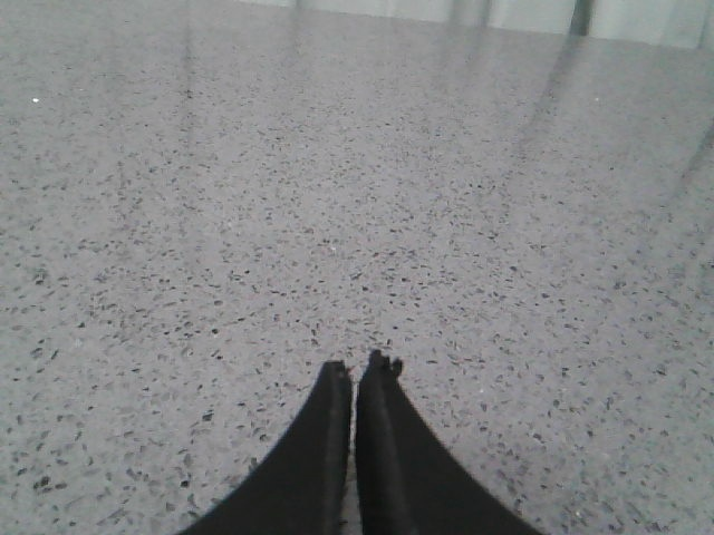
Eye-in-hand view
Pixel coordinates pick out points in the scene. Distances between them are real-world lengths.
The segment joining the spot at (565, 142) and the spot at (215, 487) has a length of 29.9 cm.
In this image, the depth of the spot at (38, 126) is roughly 28.1 cm.
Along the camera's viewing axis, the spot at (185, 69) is 37.2 cm out.
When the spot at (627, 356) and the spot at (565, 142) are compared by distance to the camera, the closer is the spot at (627, 356).
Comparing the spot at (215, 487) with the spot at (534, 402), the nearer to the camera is the spot at (215, 487).
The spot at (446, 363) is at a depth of 18.3 cm.
